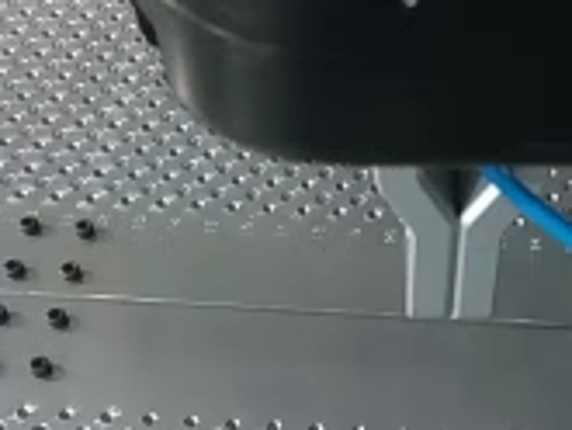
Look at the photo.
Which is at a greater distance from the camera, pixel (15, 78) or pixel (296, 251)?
Pixel (15, 78)
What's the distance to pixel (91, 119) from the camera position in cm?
64.8 centimeters
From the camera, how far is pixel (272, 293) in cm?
55.2 centimeters
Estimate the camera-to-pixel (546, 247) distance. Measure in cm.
56.4 centimeters
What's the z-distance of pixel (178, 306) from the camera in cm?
54.9 centimeters
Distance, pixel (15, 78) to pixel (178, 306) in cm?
21.5 centimeters
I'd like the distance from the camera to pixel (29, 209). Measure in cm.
60.0 centimeters
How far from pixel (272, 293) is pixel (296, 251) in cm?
3.1 centimeters
